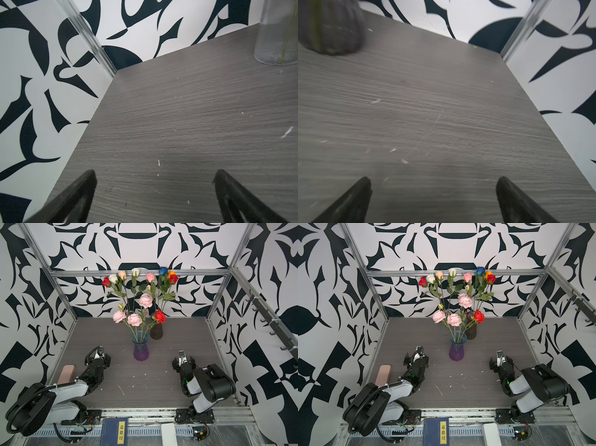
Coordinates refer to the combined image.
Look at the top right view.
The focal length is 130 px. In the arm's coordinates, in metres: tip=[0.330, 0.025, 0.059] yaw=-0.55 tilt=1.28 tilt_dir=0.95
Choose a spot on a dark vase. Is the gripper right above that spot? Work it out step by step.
Dark vase: pixel (325, 20)
Spot straight below the gripper: (422, 202)
Offset right in the picture: about -0.166 m
Offset up in the picture: about 0.187 m
Picture right, in the arm's axes = (cos(yaw), sin(yaw)) = (cos(-0.55), sin(-0.55)) = (0.853, -0.523)
Picture up, in the arm's axes = (-sin(yaw), cos(yaw)) = (0.523, 0.853)
Move = offset right * picture right + offset up * picture up = -0.166 * (0.853, -0.523) + 0.187 * (0.523, 0.853) = (-0.044, 0.246) m
Target = tip + move = (0.330, 0.025) + (-0.044, 0.246) = (0.286, 0.271) m
Distance to move = sqrt((-0.044)^2 + 0.246^2) = 0.250 m
Lined up (within 0.02 m)? 0.250 >= 0.02, so no
